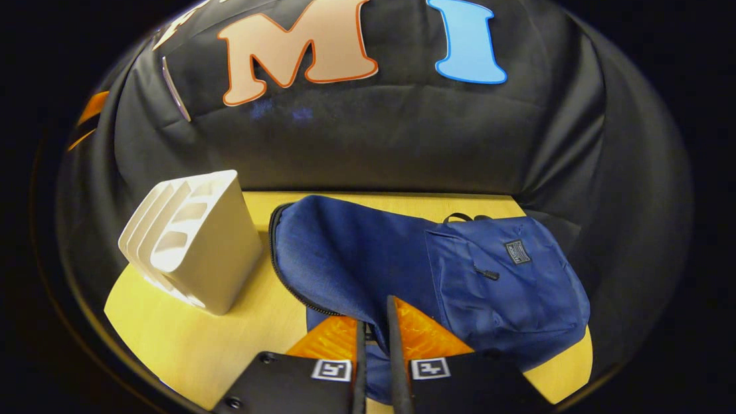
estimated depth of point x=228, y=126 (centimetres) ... 42
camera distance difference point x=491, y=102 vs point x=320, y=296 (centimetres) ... 21
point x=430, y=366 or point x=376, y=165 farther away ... point x=376, y=165
